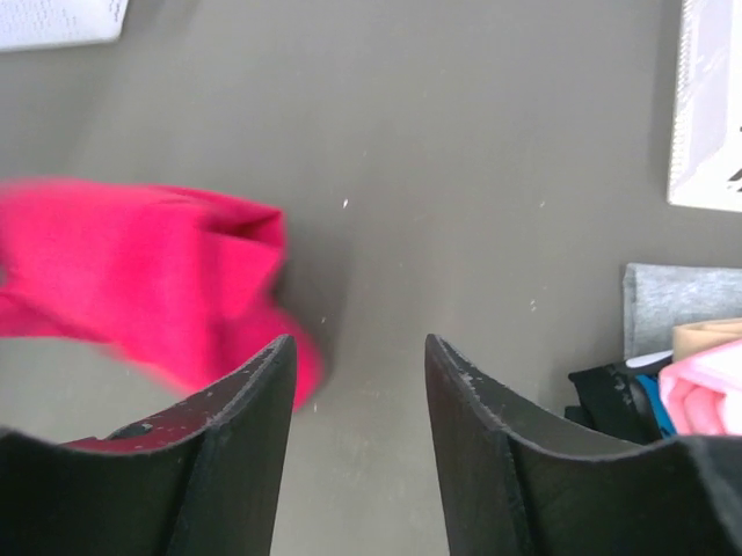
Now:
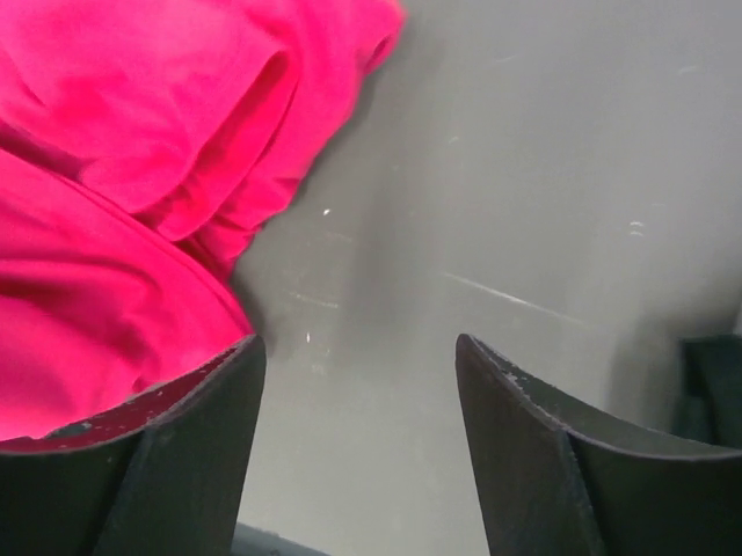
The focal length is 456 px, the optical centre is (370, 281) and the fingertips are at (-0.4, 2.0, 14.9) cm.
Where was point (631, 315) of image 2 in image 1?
[546, 367]
